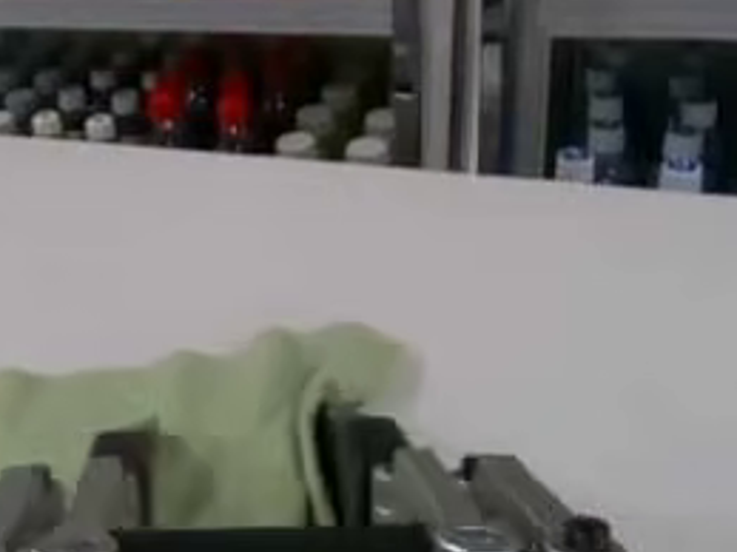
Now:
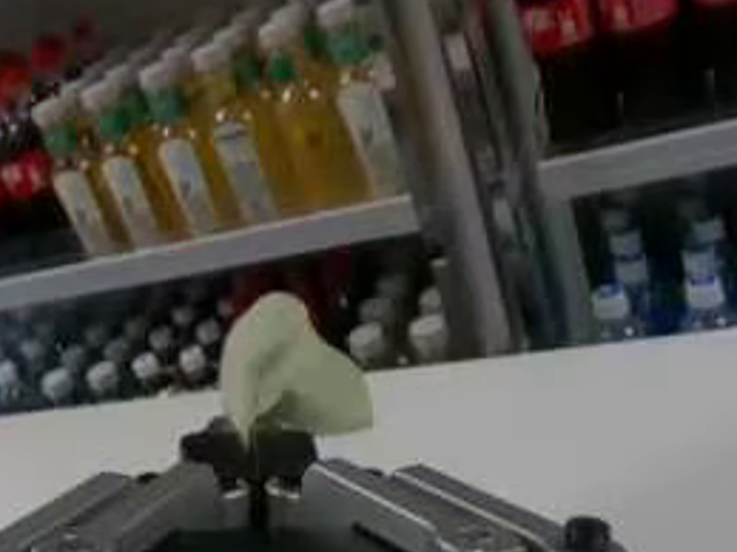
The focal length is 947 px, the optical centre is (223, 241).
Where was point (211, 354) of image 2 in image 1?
[123, 127]
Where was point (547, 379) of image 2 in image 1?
[537, 225]
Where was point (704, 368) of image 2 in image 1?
out of view
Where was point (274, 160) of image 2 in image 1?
out of view
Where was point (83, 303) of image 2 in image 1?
out of view
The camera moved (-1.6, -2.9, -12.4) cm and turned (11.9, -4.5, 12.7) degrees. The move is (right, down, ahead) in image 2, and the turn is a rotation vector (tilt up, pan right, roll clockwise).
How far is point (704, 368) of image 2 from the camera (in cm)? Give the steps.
Match in image 1: out of view, so can't triangulate
Depth by eye ≈ 38.5 cm
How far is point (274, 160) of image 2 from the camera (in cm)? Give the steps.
Match in image 1: out of view, so can't triangulate
Depth by eye ≈ 98.9 cm
